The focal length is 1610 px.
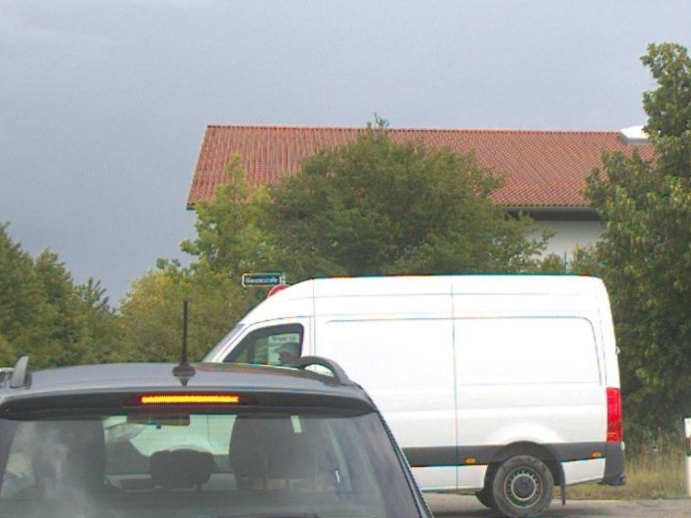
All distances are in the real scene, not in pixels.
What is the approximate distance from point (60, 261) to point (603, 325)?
62046 mm

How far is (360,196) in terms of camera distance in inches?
1449

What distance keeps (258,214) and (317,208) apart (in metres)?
4.54

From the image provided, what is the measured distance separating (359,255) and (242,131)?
22686 mm

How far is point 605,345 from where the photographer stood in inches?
702

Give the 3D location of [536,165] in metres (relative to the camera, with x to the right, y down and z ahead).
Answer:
(6.27, -2.94, 52.85)

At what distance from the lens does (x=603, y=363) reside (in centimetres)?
1779

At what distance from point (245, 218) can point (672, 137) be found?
1293cm

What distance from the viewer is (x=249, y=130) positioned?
59.0 meters

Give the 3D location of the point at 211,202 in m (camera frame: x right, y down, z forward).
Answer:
(-3.71, -1.49, 45.91)

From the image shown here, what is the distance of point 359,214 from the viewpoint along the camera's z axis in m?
35.4

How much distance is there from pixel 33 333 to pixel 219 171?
21.5 meters

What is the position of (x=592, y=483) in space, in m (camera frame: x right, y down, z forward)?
(2.73, 2.38, 17.60)

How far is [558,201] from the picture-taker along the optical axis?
4660 centimetres

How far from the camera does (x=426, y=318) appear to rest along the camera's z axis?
17824 millimetres

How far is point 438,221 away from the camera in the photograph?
36.1m

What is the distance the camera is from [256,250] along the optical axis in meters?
40.3
